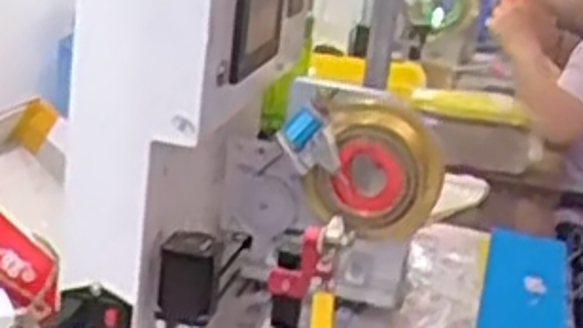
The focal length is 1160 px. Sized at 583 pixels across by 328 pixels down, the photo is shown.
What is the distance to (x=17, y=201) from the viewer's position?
1101 millimetres

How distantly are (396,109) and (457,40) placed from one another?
0.985 meters

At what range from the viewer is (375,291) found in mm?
1007

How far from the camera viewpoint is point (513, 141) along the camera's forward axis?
60.13 inches

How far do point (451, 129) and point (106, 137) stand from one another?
2.479 feet

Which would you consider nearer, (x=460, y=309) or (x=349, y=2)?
(x=460, y=309)

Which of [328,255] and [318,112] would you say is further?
[318,112]

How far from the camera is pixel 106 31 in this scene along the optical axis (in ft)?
2.691

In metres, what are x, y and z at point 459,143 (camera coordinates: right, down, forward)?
(0.221, -0.027, 1.528)

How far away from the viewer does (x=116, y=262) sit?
0.869 metres

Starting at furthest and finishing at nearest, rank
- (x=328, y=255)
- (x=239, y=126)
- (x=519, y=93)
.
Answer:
(x=519, y=93) → (x=239, y=126) → (x=328, y=255)

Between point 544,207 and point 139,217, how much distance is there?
0.737 m

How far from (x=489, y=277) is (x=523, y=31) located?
726 mm

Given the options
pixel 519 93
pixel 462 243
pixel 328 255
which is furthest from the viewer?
pixel 519 93

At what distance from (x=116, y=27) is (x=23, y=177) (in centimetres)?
35.3

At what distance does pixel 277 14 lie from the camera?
1017mm

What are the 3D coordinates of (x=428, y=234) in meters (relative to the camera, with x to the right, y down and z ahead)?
(0.151, 0.077, 1.278)

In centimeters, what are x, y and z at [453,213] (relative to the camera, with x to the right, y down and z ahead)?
(19.3, 5.9, 138.2)

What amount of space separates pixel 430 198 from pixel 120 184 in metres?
0.283

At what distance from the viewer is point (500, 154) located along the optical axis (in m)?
1.545

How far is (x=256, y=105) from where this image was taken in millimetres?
1079

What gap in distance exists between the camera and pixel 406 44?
1959 mm
